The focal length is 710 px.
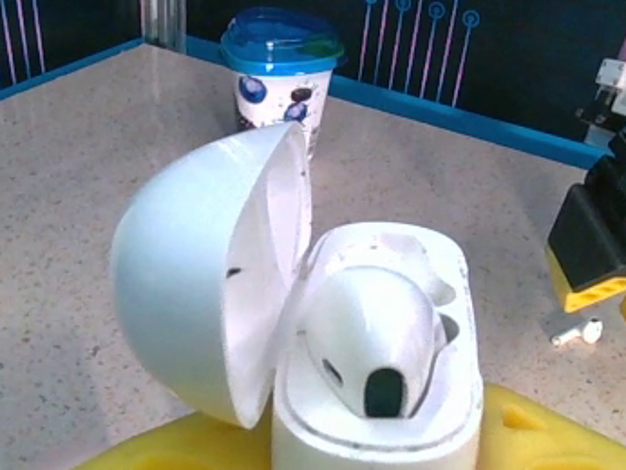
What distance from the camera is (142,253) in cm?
6.9

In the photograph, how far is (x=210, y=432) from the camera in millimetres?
77

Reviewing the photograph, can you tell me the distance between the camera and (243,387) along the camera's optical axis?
0.069 metres

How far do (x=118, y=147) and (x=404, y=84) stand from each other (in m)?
0.319

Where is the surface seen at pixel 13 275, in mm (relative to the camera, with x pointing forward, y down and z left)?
(442, 24, 180)

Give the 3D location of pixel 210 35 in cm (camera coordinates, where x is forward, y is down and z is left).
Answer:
(83.7, -24.0, 12.2)

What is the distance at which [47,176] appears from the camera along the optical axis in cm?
54.0

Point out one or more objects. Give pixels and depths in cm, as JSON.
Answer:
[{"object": "white case", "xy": [373, 467], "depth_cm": 6.1}]

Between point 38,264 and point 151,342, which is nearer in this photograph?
point 151,342

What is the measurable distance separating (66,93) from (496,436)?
0.659 meters

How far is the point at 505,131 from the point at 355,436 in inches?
27.04

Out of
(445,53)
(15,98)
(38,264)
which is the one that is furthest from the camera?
(445,53)

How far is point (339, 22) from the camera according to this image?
750 millimetres

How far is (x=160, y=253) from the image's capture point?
6.8cm

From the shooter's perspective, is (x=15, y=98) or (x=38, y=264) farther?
(x=15, y=98)

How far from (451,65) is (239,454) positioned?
688 millimetres

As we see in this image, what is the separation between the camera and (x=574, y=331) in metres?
0.428

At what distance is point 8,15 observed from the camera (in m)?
0.666
